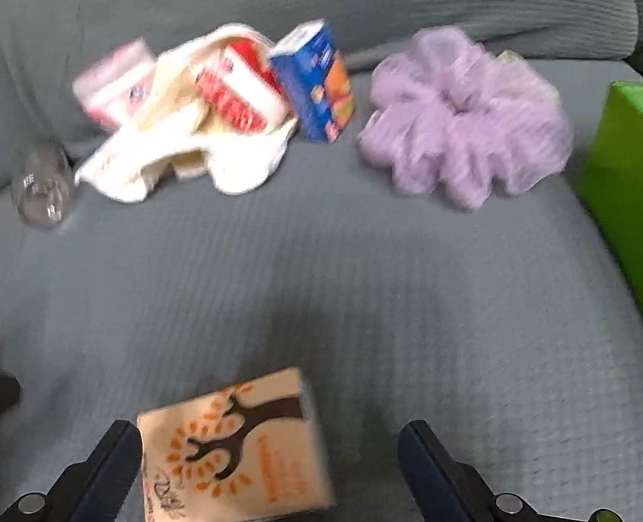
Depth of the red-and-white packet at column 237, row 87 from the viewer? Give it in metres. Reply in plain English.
The red-and-white packet at column 237, row 87 sits 0.229 m from the camera.

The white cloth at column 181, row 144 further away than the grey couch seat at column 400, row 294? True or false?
true

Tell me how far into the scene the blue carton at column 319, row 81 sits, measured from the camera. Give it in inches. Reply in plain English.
The distance between the lens and the blue carton at column 319, row 81 is 8.8 in.

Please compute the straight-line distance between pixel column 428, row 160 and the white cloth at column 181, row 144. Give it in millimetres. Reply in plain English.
The estimated distance from the white cloth at column 181, row 144 to pixel column 428, row 160 is 154 mm.

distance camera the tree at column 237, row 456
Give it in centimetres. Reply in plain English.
The z-distance from the camera to the tree at column 237, row 456 is 11.7 cm.

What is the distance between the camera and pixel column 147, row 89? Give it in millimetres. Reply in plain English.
Measured from the camera, pixel column 147, row 89 is 233 mm away.

